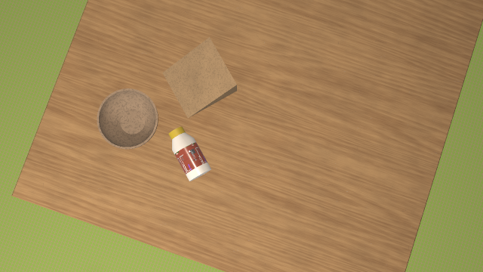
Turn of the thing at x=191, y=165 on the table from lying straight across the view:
60 degrees
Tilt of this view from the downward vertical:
6 degrees
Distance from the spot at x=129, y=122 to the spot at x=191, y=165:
0.159m
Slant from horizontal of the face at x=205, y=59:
29 degrees
